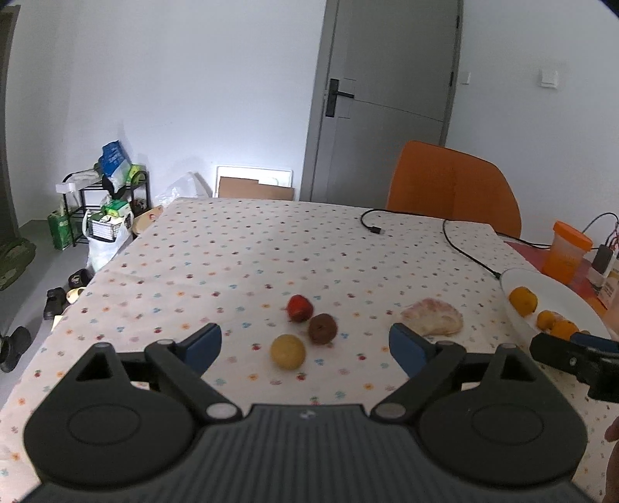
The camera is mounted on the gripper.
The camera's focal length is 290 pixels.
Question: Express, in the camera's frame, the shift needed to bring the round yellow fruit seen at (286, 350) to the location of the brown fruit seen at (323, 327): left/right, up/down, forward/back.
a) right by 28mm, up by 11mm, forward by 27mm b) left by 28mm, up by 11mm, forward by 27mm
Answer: a

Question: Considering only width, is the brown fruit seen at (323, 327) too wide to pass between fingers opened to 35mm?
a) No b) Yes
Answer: a

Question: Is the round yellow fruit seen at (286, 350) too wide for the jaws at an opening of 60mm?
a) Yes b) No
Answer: b

